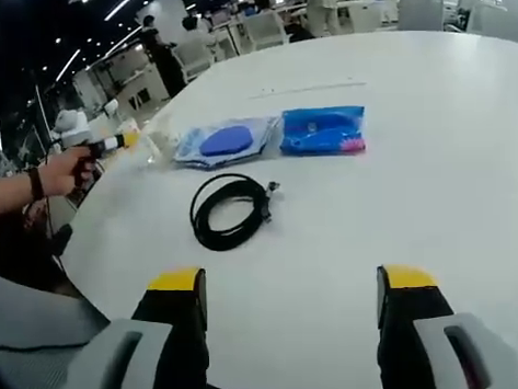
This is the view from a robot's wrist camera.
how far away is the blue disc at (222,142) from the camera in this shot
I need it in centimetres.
41.2
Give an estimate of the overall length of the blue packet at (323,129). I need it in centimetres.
12.2
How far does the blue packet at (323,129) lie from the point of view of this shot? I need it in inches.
13.8
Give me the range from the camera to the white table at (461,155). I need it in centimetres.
25.9
